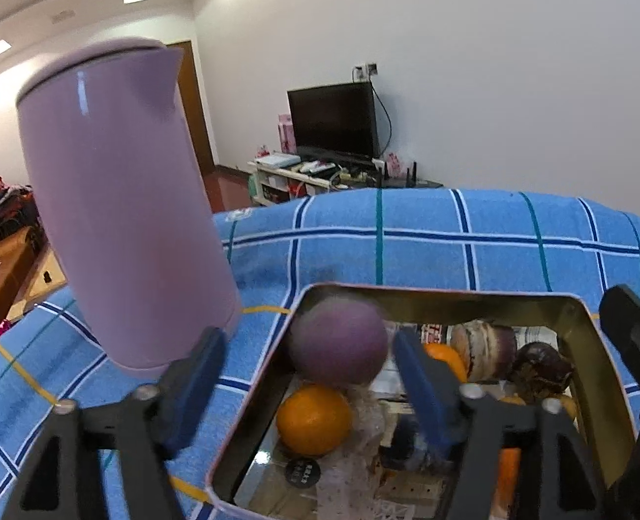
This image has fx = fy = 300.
### What depth does the camera see the dark fruit at (544, 368) at, in millimeters? No need to be exact.
125 mm.

### Say how far the dark fruit at (544, 368) is from pixel (90, 169). In millimeters, please. No need to be exact.
274 mm.

### Pixel (292, 387) — depth, in millimeters? No need to be exact.
180 mm.

